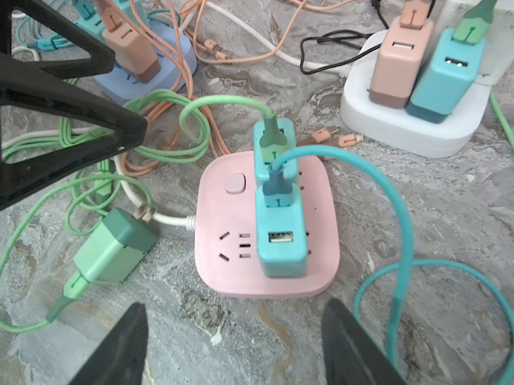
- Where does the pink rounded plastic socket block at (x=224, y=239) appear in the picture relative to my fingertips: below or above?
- above
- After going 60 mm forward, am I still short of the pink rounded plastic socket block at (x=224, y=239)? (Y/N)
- Y
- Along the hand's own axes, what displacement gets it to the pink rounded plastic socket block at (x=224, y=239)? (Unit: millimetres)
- left by 1 mm, down by 56 mm, forward by 94 mm
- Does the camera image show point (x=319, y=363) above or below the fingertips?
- below
